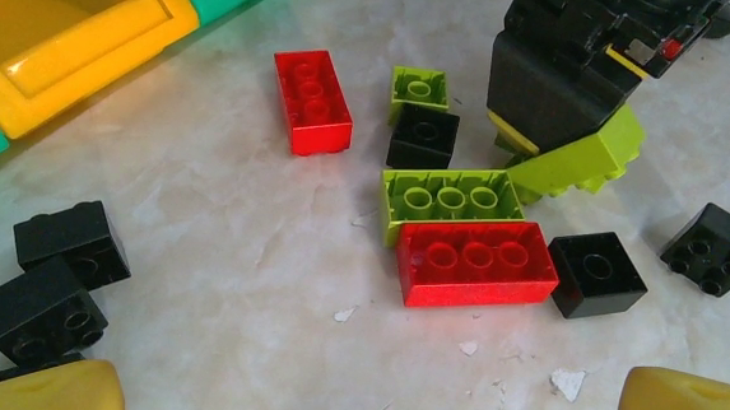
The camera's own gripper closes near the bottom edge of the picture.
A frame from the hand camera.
How far away along the pointing direction is the red lego near (319, 120) from the gripper fingertips? Reply in plain English. 18.5 cm in the pointing direction.
Left or right of the claw is the red lego near (319, 120)? Reply in plain English. I'd say left.
